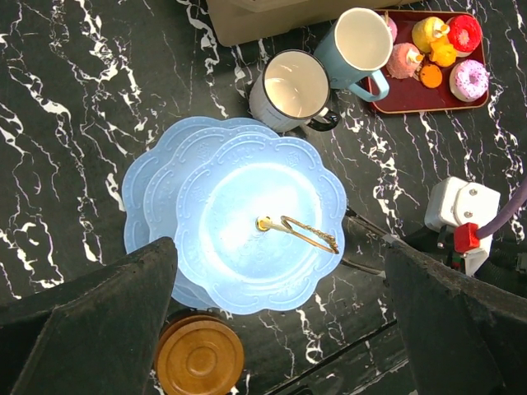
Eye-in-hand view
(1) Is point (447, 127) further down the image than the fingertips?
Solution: Nope.
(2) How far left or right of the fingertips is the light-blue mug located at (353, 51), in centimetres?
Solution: Right: 8.9 centimetres.
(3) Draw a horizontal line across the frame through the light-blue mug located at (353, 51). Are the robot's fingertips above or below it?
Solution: Below.
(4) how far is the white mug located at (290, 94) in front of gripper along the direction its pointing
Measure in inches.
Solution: 11.8 inches.
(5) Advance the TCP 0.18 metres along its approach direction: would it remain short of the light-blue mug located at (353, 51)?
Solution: Yep.
